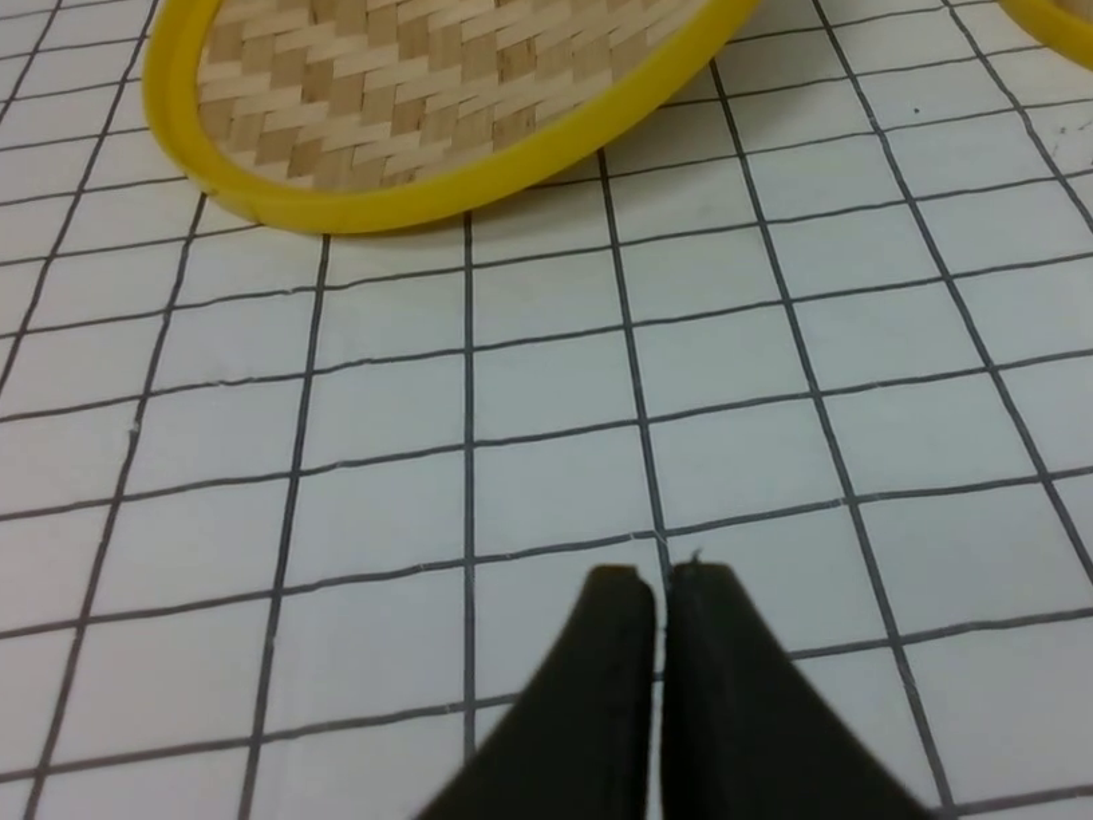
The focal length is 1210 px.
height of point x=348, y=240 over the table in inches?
approximately 0.0in
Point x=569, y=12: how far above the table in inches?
approximately 1.0in
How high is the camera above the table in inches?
approximately 9.2in
